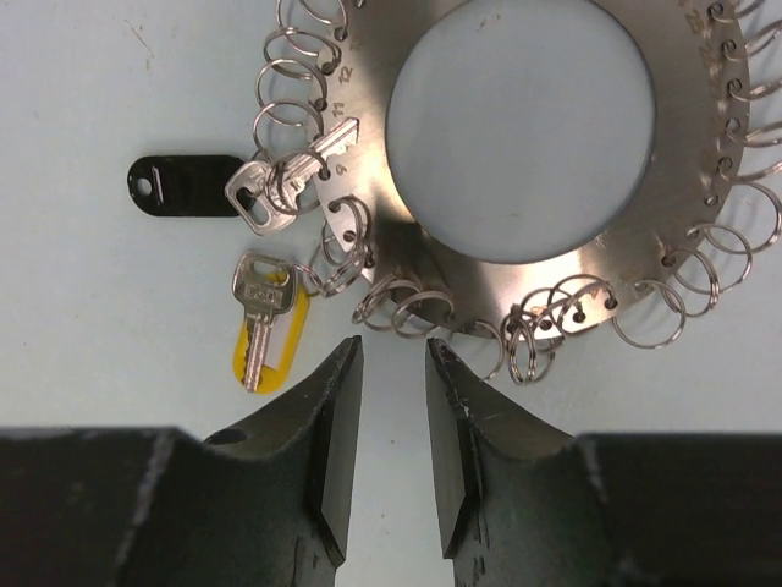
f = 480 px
If this image were spun half a turn, would the gripper appear left of the black-tagged key seen at (183, 185)?
Answer:
yes
Is the claim 'the yellow-tagged key seen at (264, 324) is not on the left side of the photo' correct?
Answer:
no
To measure how far the black-tagged key seen at (183, 185) is from the gripper, holding the tape's zero end at the gripper, which way would the tape run as seen from the camera, left or right?
Answer:
left
If you crop this photo from the top edge downward, is the black-tagged key seen at (183, 185) the last of the two to be cut away, compared with the yellow-tagged key seen at (264, 324)?
Answer:
no
If this image were rotated 180 degrees, which side of the yellow-tagged key seen at (264, 324) would the gripper be on, left or right?
Answer:
left
